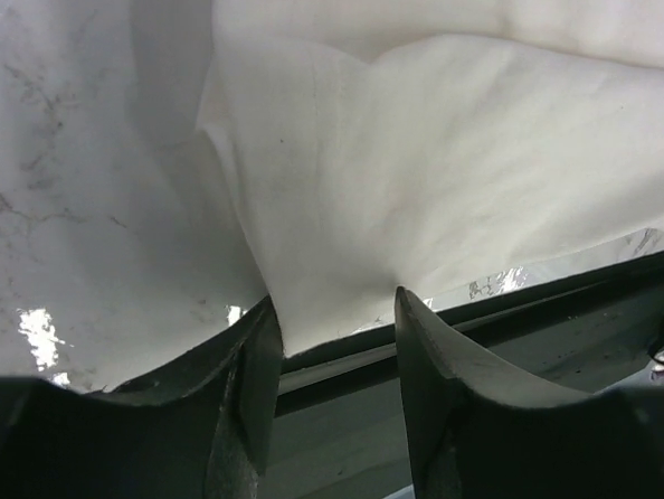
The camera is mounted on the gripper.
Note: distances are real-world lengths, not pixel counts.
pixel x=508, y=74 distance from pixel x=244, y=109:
8 cm
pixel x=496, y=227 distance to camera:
17 cm
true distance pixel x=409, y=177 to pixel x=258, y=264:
6 cm
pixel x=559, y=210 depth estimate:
18 cm
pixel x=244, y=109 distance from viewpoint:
11 cm
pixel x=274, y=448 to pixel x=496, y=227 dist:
13 cm
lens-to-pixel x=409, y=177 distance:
14 cm
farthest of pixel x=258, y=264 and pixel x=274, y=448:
pixel x=274, y=448
